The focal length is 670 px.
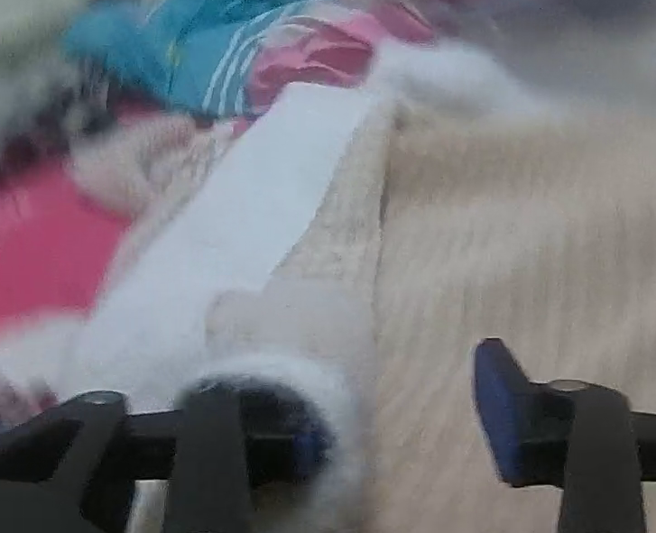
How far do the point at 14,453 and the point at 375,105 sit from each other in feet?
1.50

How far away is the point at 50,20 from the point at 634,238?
46.42 inches

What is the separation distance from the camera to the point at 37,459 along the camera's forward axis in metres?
0.08

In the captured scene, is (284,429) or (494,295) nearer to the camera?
(284,429)

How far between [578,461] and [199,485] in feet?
0.14

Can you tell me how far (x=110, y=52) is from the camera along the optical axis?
36.32 inches

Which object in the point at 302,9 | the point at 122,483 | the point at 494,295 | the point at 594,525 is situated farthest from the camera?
the point at 302,9

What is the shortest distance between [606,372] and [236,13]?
89.9 cm

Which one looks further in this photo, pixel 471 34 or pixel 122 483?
pixel 471 34

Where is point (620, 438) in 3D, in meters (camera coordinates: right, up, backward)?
(0.037, -0.023, -0.079)

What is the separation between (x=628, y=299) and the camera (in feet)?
0.85

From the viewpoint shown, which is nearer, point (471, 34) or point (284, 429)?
point (284, 429)

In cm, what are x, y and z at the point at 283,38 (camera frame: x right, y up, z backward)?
(-5.5, 26.5, -75.9)

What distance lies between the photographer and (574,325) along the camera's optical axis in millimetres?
259

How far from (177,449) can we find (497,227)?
0.29 meters

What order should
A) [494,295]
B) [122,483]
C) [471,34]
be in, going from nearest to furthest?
[122,483], [494,295], [471,34]

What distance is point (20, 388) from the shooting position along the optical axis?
296mm

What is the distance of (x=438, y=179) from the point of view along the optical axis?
1.371 ft

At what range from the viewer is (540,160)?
16.26 inches

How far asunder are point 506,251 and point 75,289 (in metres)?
0.25

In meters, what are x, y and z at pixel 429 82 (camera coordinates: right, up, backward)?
(0.087, 0.158, -0.561)

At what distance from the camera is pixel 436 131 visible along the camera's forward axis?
0.46m

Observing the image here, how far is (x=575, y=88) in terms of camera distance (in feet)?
1.71
